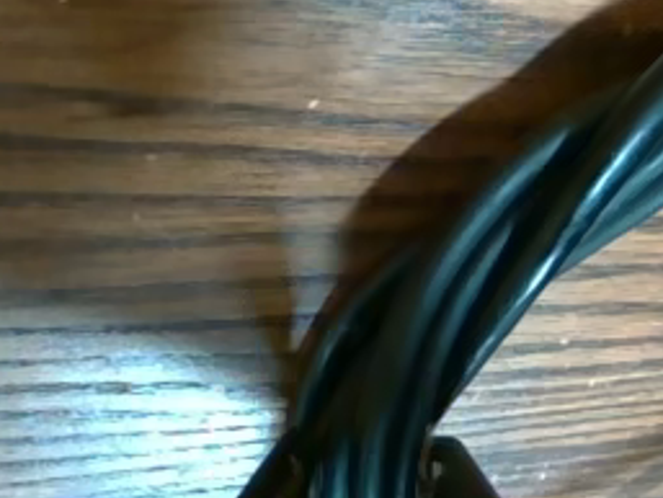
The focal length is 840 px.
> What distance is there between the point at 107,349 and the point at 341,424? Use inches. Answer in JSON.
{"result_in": 1.1}
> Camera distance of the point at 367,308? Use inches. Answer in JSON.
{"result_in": 3.8}
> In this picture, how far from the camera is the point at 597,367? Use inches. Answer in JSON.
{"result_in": 4.5}
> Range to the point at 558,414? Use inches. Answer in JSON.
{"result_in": 4.6}
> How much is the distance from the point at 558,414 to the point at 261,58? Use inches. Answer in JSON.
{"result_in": 2.6}
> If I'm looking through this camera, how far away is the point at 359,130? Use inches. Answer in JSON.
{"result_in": 3.5}
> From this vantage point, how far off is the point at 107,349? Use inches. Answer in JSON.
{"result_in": 3.8}
